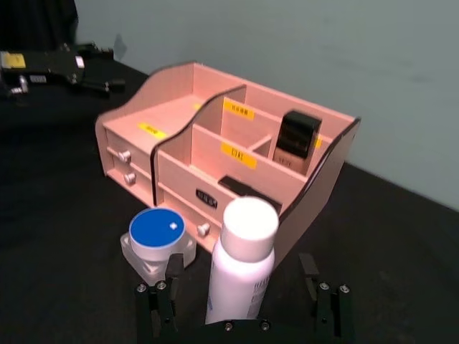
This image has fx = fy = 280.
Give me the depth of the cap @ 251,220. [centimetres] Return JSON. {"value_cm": 17.3}
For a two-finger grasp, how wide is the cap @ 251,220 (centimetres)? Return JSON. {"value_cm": 3.2}
